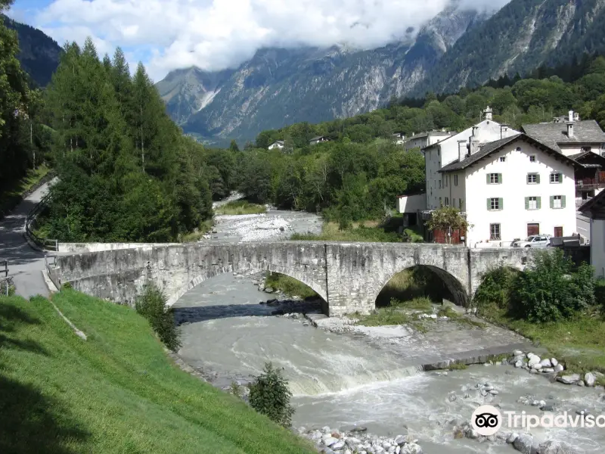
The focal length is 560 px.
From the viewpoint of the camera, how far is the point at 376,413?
18.4m

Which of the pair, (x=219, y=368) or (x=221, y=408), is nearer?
(x=221, y=408)

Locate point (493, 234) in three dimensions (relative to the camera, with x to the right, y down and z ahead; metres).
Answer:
(13.34, 0.56, 39.04)

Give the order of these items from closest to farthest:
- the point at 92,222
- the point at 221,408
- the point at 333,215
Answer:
the point at 221,408 → the point at 92,222 → the point at 333,215

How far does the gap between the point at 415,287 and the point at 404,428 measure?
56.8ft

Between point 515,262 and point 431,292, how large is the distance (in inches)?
213

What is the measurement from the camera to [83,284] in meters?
23.1

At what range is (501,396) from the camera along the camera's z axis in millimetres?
19488

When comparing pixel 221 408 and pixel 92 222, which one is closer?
pixel 221 408

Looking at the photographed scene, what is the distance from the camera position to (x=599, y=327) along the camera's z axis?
955 inches

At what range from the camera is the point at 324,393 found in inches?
803

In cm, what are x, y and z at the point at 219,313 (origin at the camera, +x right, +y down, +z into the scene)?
(-472, 494, 3180)

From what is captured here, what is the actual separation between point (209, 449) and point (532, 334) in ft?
62.9

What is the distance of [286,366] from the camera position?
2289 centimetres

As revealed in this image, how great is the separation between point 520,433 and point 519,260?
15543 millimetres

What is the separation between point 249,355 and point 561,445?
13.0m

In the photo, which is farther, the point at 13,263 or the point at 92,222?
the point at 92,222

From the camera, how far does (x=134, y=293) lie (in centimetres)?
2612

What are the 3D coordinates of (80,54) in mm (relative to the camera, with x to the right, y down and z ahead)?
(-14556, -11281, 36555)

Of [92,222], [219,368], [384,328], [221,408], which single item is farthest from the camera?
[92,222]

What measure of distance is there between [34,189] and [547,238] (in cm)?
4151

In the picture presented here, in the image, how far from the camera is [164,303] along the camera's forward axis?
86.5 feet

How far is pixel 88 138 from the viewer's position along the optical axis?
110 ft
